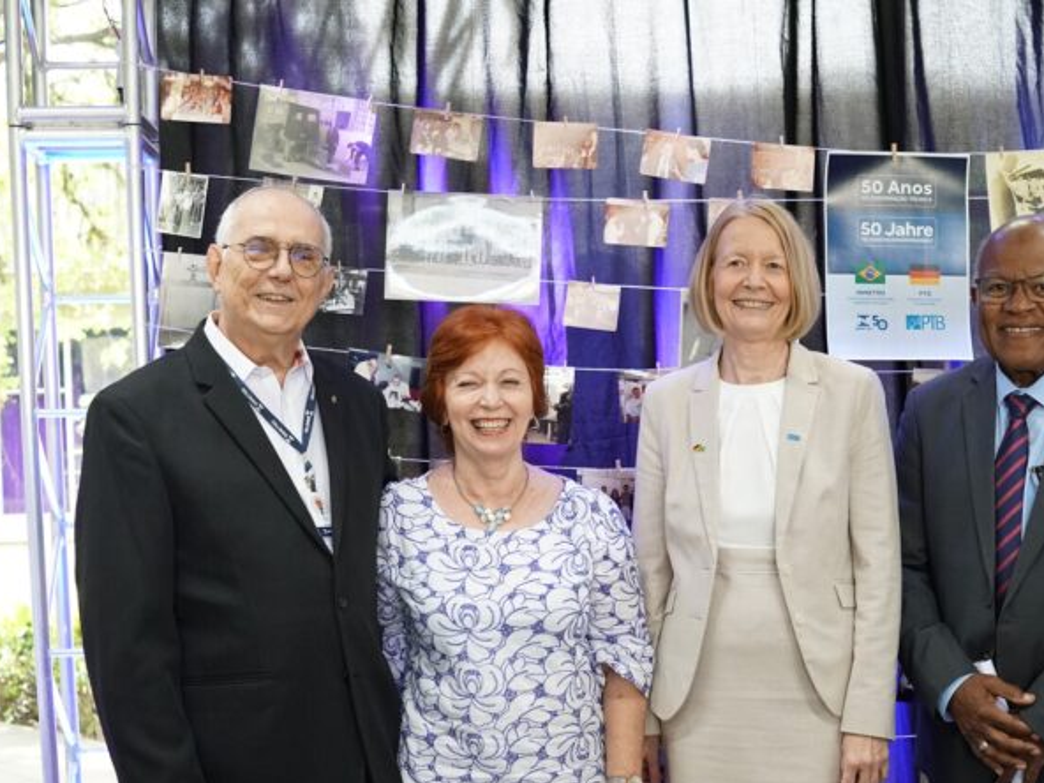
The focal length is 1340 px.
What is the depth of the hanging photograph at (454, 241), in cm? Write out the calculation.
Opposite edges: (385, 246), (544, 246)
Physical size: about 35.1 cm
Size in pixels = 544 - 385 = 159 px
Distance = focal length * physical size / size in pixels = 1340 * 35.1 / 159 = 295.8 cm
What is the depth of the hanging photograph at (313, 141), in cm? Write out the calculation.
Opposite edges: (253, 127), (375, 146)
Physical size: about 26.7 cm
Size in pixels = sqrt((375 - 253)^2 + (146 - 127)^2) = 123 px
Distance = focal length * physical size / size in pixels = 1340 * 26.7 / 123 = 290.9 cm
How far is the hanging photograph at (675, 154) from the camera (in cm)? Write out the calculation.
Opposite edges: (641, 151), (709, 162)
Physical size: about 15.6 cm
Size in pixels = sqrt((709 - 641)^2 + (162 - 151)^2) = 69 px
Distance = focal length * physical size / size in pixels = 1340 * 15.6 / 69 = 303.0 cm
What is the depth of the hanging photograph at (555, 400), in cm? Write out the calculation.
Opposite edges: (562, 365), (546, 443)
Physical size: about 18.1 cm
Size in pixels = sqrt((562 - 546)^2 + (443 - 365)^2) = 80 px
Distance = focal length * physical size / size in pixels = 1340 * 18.1 / 80 = 303.2 cm
